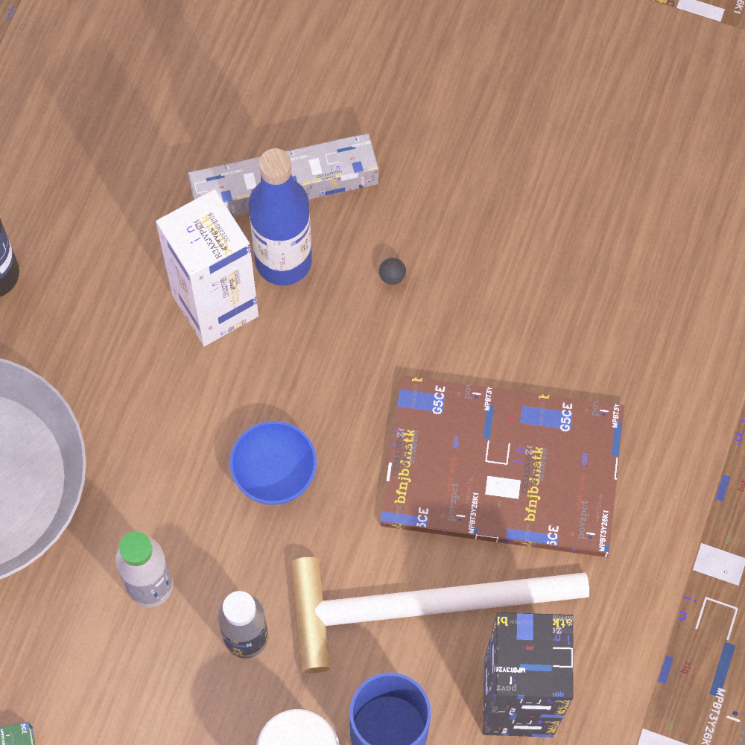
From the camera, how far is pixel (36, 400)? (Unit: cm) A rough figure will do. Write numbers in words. Two hundred seven centimetres.
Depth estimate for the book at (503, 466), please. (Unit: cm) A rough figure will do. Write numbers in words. Two hundred five centimetres.
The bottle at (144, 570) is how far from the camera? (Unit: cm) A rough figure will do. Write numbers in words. One hundred ninety-one centimetres.
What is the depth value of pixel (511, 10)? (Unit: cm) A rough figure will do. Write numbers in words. Two hundred twenty-five centimetres.
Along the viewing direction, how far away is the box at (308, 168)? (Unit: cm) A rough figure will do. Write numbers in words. Two hundred fourteen centimetres.
